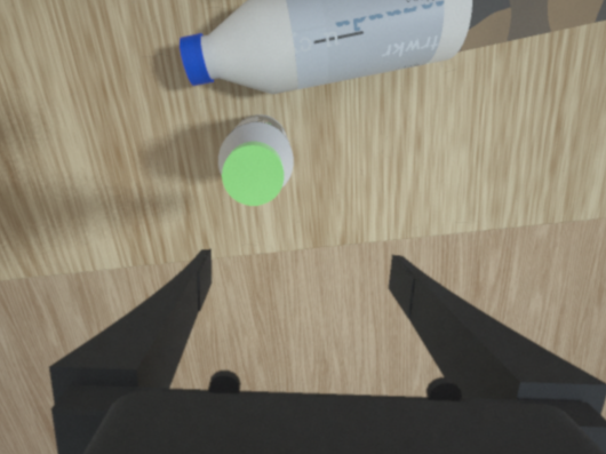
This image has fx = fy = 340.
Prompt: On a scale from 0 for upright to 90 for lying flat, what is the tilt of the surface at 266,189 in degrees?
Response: 90

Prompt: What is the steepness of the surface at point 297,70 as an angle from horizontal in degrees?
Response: 40

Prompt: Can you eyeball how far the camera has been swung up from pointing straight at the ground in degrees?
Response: 24

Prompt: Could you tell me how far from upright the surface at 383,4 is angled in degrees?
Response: 79

